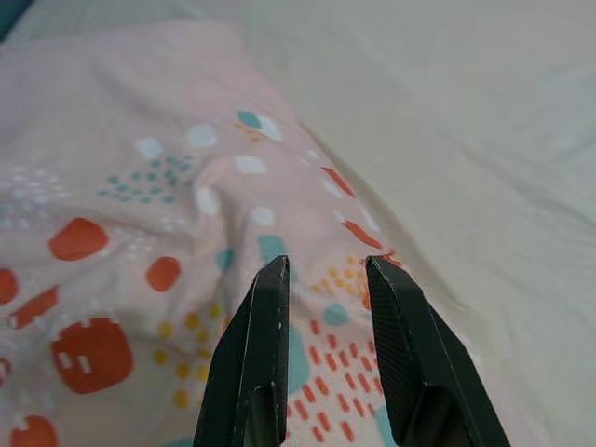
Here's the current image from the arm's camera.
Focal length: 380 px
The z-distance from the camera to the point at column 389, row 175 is 45.4cm.
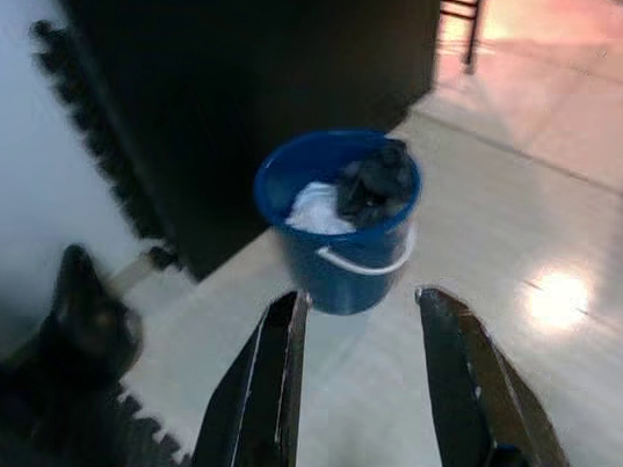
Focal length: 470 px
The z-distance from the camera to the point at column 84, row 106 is 74.9cm.
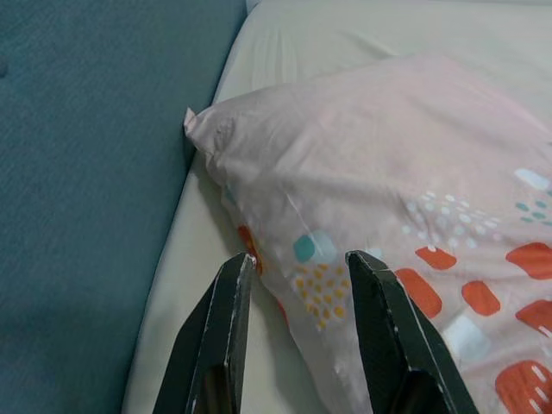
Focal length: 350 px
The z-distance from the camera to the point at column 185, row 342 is 7.5cm.
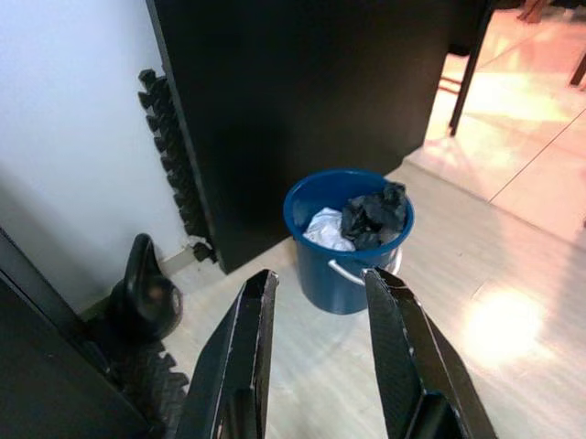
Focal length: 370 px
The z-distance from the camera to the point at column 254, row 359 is 7.3cm.
